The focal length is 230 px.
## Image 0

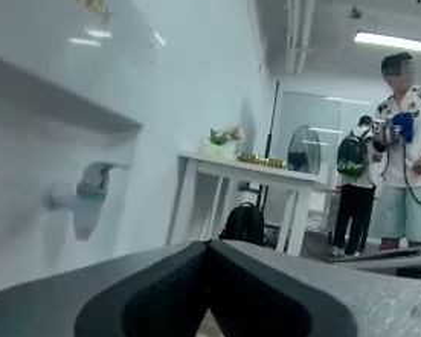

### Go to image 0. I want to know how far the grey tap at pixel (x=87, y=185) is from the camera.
17.0 cm

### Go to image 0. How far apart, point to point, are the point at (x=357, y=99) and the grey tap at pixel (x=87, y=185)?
458.8 cm

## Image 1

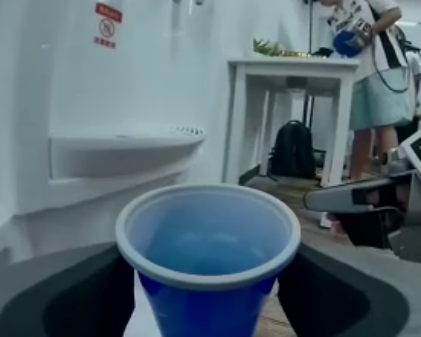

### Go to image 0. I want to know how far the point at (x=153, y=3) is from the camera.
61.3 cm

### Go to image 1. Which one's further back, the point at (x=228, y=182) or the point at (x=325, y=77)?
the point at (x=228, y=182)

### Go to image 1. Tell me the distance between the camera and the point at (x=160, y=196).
10.9 cm

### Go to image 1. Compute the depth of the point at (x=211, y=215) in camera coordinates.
11.6 cm

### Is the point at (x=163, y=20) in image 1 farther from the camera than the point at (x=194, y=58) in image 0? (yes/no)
no

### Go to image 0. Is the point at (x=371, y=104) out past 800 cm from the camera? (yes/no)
no

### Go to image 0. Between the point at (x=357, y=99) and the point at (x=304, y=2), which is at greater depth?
the point at (x=357, y=99)

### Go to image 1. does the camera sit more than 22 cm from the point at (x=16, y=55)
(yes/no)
no

